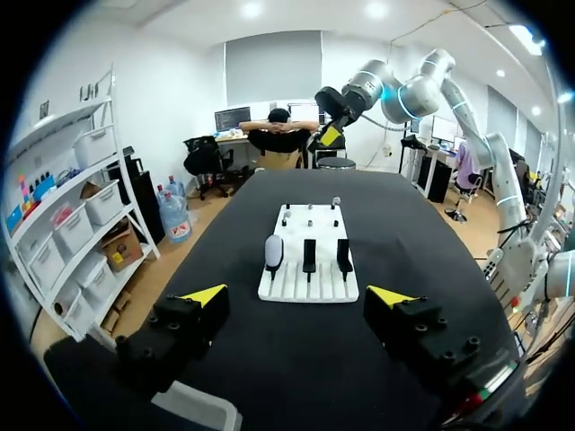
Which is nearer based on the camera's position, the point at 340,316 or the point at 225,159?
the point at 340,316

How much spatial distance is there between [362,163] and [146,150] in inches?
120.23

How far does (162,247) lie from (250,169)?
5.127 ft

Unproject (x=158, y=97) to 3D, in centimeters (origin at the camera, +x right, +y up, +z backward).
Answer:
(-164.0, 145.2, -144.4)

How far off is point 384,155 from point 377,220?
110.12 inches

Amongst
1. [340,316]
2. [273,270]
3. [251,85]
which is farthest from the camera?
[251,85]

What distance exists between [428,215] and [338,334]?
45.7 centimetres

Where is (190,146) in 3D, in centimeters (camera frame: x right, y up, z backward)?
(-125.3, 86.2, -188.4)

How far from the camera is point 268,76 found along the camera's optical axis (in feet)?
7.397

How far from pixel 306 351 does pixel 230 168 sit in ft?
9.770

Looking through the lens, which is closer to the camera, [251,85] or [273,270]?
[273,270]

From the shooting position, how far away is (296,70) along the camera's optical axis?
7.143 ft

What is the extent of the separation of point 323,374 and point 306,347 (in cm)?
4.5

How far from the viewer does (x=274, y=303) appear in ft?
0.884

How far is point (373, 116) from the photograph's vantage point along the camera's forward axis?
2.434 m

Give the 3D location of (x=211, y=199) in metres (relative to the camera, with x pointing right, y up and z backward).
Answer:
(-1.102, 0.252, -2.286)

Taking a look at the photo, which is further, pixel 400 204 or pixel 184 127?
pixel 184 127

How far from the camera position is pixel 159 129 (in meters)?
1.624

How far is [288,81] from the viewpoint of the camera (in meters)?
2.277

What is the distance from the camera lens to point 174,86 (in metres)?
1.627

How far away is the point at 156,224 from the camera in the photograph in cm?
149.0

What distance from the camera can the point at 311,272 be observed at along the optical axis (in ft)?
0.942

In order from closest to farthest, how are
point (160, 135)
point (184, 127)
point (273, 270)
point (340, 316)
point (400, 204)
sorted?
1. point (340, 316)
2. point (273, 270)
3. point (400, 204)
4. point (160, 135)
5. point (184, 127)
